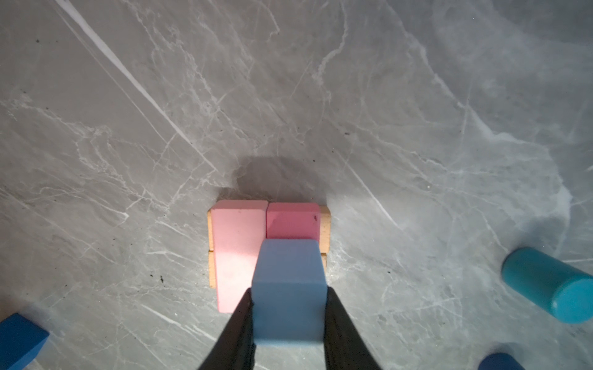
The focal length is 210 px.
Width of the light-blue cube seen at (289, 285) please. [centimeters] Reply in plain English.
Answer:
2.9 cm wide.
From the camera, how far is the pink bar seen at (293, 221), in centimeters? Reply in plain English.
Answer:
It's about 11.1 cm away.
What's the depth to the light-blue cube seen at (289, 285), in centimeters? Reply in plain English.
Answer:
Looks like 8.0 cm.
